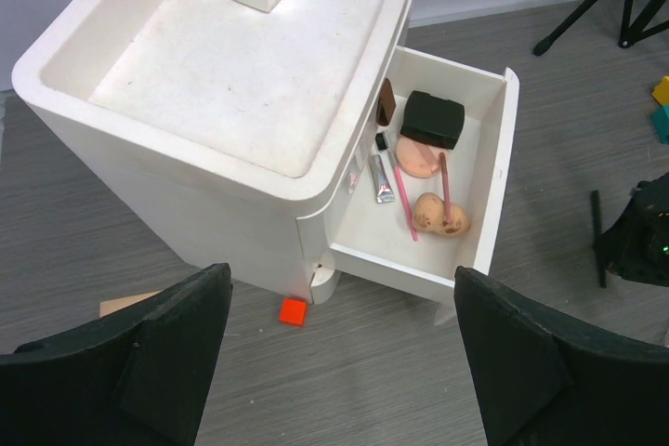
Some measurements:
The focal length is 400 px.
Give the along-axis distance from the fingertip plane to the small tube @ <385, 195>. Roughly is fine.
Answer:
Approximately 211 mm
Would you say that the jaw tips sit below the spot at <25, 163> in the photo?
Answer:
Yes
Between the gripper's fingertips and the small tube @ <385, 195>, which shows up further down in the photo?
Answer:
The gripper's fingertips
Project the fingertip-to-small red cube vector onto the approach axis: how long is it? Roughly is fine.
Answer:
Approximately 128 mm
